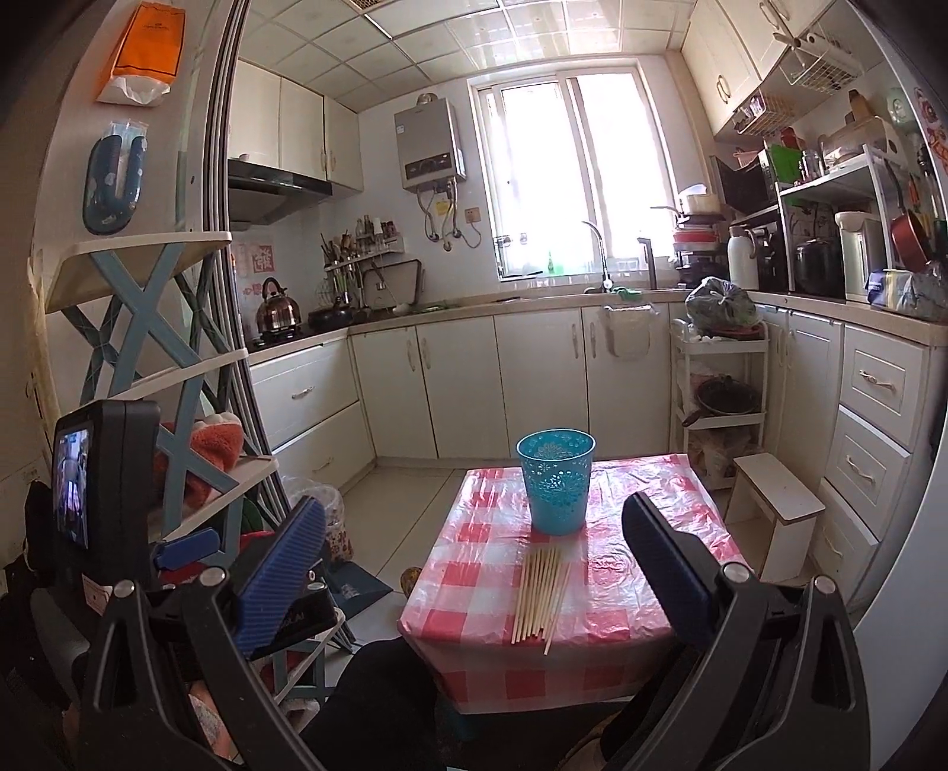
**Question:** For my lab report, what is the width of the upright blue perforated cup?
**Answer:** ~11.1 centimeters

**Question:** Distance of the upright blue perforated cup located at [556, 481] relative to the small white stool located at [777, 493]?
**Answer:** ~76.0 centimeters

**Question:** How much distance separates the camera from the upright blue perforated cup?
**Answer:** ~55.9 centimeters

**Question:** distance from camera to the small white stool?
**Answer:** ~73.6 centimeters

**Question:** What is the distance between the camera and the red-and-white checked cloth?
**Answer:** ~42.9 centimeters

